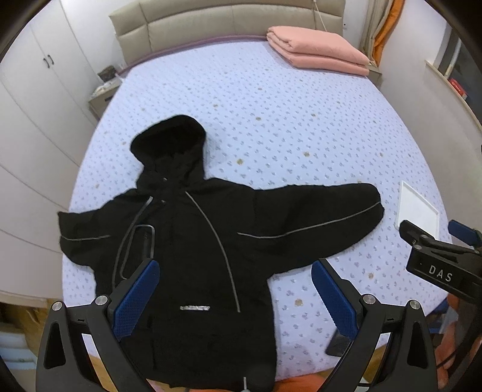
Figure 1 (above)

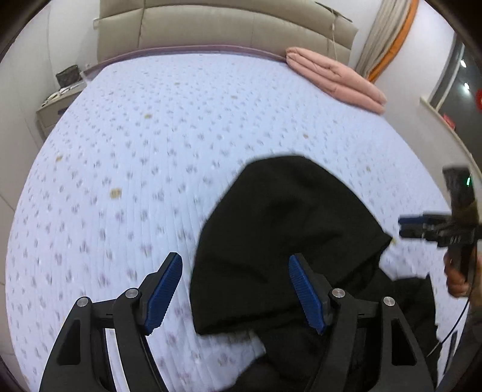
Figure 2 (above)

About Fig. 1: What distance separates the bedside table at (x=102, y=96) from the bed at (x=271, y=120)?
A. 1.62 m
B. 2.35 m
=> A
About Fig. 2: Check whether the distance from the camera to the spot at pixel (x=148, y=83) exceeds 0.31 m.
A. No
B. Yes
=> B
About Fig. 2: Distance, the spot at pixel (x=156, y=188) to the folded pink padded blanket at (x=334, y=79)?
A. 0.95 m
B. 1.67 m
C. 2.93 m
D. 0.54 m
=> A
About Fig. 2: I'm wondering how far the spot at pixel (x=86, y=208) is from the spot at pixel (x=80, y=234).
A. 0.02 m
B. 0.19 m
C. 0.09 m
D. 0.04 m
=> D
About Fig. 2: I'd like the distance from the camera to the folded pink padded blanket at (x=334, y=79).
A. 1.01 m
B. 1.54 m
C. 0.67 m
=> C
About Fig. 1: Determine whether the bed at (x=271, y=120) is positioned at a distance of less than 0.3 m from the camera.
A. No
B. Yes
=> A
